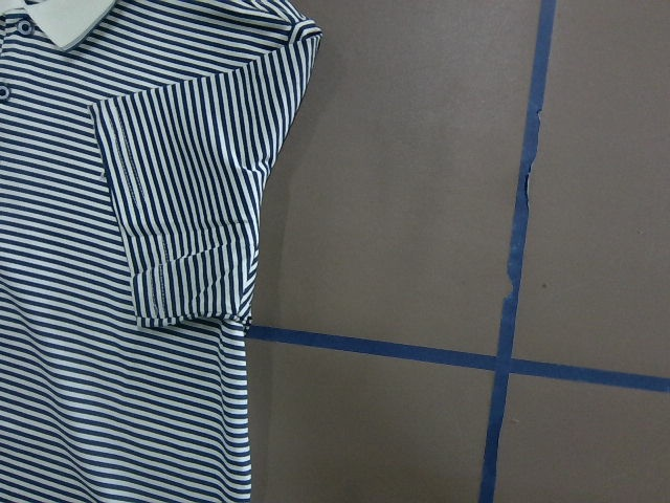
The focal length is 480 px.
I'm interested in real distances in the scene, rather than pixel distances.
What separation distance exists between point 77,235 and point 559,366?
0.347m

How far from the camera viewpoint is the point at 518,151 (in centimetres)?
33.7

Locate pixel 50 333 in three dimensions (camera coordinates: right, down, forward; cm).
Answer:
(-19.9, 5.8, 33.6)

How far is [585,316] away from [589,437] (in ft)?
0.270

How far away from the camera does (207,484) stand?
33.1 centimetres

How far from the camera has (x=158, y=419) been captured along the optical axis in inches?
13.12

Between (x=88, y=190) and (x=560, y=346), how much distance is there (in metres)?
0.347

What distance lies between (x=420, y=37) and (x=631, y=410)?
297mm

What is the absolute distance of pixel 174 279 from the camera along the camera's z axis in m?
0.327

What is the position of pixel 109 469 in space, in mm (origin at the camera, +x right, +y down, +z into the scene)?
(-157, 152, 333)

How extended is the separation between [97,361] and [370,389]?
7.47 inches

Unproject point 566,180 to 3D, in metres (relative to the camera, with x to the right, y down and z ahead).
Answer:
(0.160, -0.048, 0.335)

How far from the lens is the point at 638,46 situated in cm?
33.6

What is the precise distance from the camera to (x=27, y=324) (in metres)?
0.337

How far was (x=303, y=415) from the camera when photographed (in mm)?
337

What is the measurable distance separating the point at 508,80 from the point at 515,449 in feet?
0.837

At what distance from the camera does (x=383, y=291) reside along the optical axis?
0.338 metres

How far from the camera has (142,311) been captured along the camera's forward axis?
32.8cm
